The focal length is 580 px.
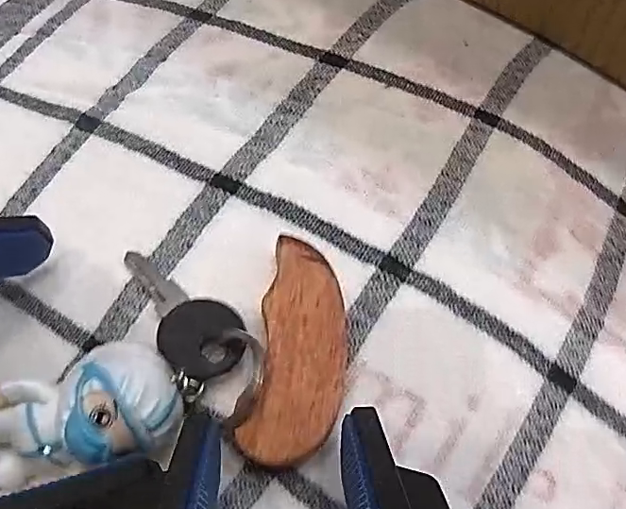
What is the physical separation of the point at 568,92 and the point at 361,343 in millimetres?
112

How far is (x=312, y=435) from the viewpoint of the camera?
0.121 meters

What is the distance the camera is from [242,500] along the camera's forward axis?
0.411 ft

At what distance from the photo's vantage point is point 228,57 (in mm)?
184

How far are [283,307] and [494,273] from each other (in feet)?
0.189

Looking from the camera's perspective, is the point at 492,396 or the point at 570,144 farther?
the point at 570,144

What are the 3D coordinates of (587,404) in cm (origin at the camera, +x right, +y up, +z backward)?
(7.1, -3.7, -13.4)

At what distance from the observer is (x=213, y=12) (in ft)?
0.636

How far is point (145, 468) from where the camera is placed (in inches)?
4.16

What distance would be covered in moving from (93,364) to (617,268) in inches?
5.45

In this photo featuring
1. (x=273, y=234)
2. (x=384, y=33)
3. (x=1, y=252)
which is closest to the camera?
(x=1, y=252)

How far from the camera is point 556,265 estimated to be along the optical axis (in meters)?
0.150

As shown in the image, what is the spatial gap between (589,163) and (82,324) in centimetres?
15.5

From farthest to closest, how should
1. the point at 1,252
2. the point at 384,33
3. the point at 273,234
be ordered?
1. the point at 384,33
2. the point at 273,234
3. the point at 1,252

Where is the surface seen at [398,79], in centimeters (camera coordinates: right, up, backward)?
(2.8, 5.5, -17.8)

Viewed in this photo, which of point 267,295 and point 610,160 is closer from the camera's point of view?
point 267,295

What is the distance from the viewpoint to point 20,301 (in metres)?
0.147

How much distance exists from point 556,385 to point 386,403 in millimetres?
44

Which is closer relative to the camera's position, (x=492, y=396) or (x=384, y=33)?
(x=492, y=396)

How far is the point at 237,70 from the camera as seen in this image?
0.593 feet

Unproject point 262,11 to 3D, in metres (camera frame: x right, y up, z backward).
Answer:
(-0.017, 0.086, -0.193)

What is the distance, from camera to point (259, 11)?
0.635ft

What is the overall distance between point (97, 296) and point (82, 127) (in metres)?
0.060
